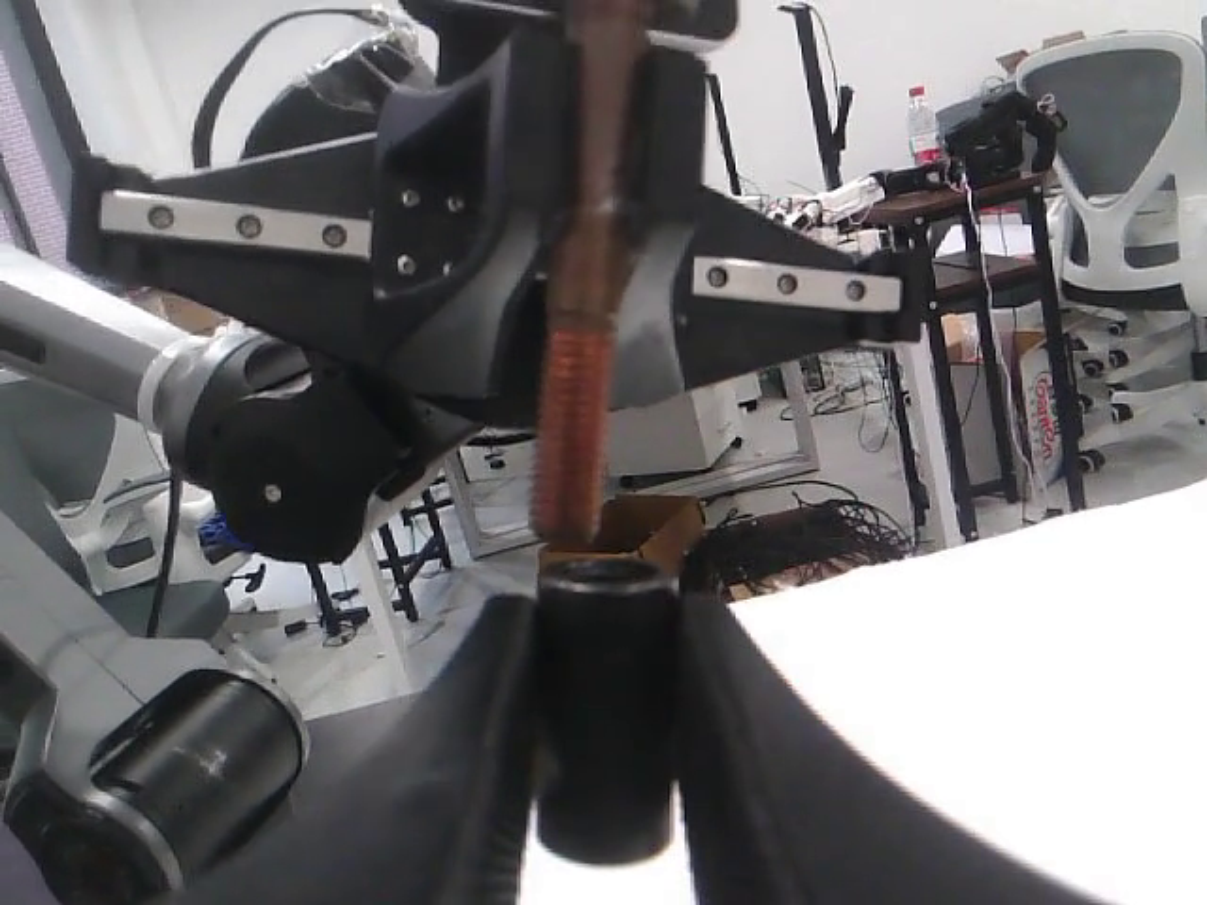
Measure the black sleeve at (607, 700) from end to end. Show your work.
Physical span: about 3.4 cm
Endpoints: (607, 559), (607, 864)
Span in the image = 864 - 559 = 305 px
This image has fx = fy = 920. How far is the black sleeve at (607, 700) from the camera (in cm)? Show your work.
Depth = focal length * physical span / span in the image = 920 * 3.4 / 305 = 10.3 cm
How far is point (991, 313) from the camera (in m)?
2.036
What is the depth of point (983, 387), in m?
2.237
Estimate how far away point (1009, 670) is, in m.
0.536
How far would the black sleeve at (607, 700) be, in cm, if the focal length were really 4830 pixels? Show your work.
Depth = focal length * physical span / span in the image = 4830 * 3.4 / 305 = 53.8 cm
